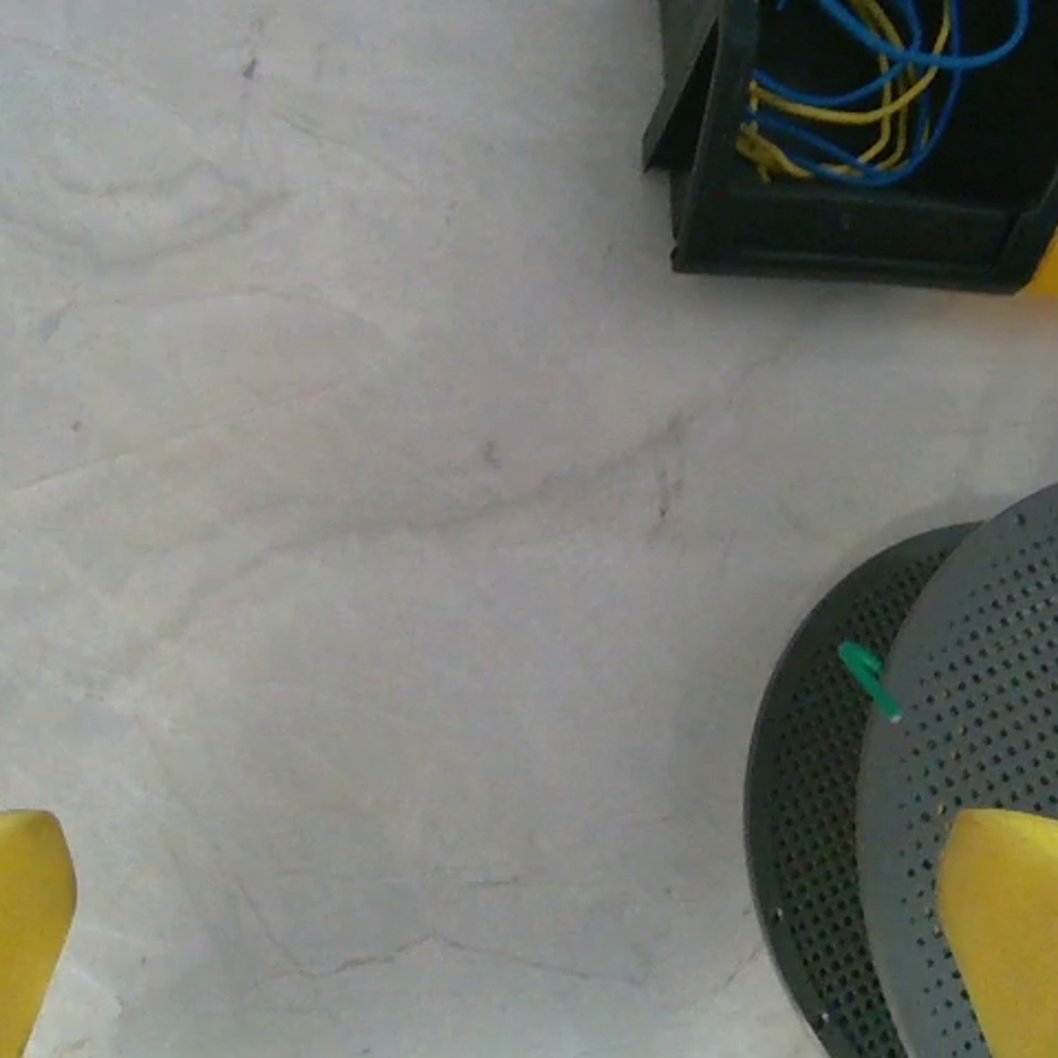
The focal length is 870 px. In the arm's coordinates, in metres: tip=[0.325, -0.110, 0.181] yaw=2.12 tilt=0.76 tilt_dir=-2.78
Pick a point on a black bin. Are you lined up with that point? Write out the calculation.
Black bin: pixel (968, 221)
Spot straight below the gripper: (408, 816)
Gap right in the image ≈ 0.168 m
Gap up in the image ≈ 0.175 m
Image right, in the arm's axes = (cos(yaw), sin(yaw)) = (cos(2.12), sin(2.12)) = (-0.522, 0.853)
Image up, in the arm's axes = (-sin(yaw), cos(yaw)) = (-0.853, -0.522)
Move = gap right * image right + gap up * image up = 0.168 * (-0.522, 0.853) + 0.175 * (-0.853, -0.522) = (-0.237, 0.052) m
Target = tip + move = (0.325, -0.110) + (-0.237, 0.052) = (0.088, -0.058) m
Length of the move = sqrt((-0.237)^2 + 0.052^2) = 0.243 m
Lined up (within 0.02 m)? 0.243 >= 0.02, so no
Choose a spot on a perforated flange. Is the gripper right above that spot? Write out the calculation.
Perforated flange: pixel (1037, 655)
Spot straight below the gripper: (408, 816)
Gap right in the image ≈ 0.148 m
Gap up in the image ≈ 0.036 m
Image right, in the arm's axes = (cos(yaw), sin(yaw)) = (cos(2.12), sin(2.12)) = (-0.522, 0.853)
Image up, in the arm's axes = (-sin(yaw), cos(yaw)) = (-0.853, -0.522)
Move = gap right * image right + gap up * image up = 0.148 * (-0.522, 0.853) + 0.036 * (-0.853, -0.522) = (-0.108, 0.107) m
Target = tip + move = (0.325, -0.110) + (-0.108, 0.107) = (0.217, -0.003) m
Length of the move = sqrt((-0.108)^2 + 0.107^2) = 0.152 m
Lined up (within 0.02 m)? 0.152 >= 0.02, so no
